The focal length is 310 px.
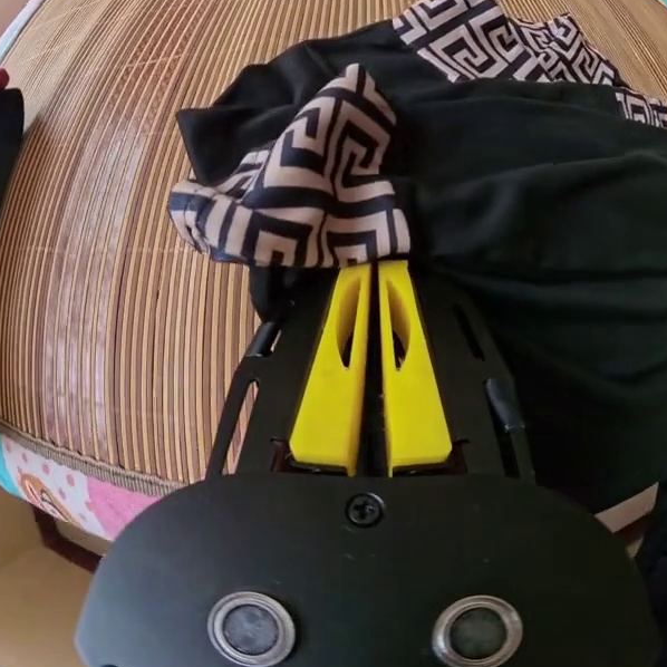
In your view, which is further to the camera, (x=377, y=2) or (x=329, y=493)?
(x=377, y=2)

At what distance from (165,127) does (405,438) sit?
241 mm

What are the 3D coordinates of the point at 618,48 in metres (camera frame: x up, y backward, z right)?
(0.348, -0.175, 0.361)

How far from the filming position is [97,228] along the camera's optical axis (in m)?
0.176

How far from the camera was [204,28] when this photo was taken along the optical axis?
181mm

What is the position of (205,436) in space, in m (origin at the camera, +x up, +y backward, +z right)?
(-0.057, -0.165, -0.069)

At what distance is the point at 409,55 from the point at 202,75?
16.2cm

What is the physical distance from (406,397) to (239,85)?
0.222 meters

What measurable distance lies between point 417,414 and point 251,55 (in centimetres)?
26.3

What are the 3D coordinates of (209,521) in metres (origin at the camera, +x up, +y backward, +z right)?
(-0.036, -0.053, -0.024)

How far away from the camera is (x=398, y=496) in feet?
0.177

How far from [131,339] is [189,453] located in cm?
7.2

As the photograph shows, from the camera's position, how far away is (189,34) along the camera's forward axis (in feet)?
0.591

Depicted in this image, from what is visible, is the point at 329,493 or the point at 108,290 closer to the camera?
the point at 329,493

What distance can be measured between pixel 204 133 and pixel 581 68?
0.326 m

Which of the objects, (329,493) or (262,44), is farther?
(262,44)

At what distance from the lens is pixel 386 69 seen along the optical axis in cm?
16.1

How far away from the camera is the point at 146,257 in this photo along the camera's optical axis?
173 millimetres

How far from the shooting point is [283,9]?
0.586 feet

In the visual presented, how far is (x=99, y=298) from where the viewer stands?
0.173 m

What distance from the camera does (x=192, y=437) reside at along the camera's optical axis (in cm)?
16.6
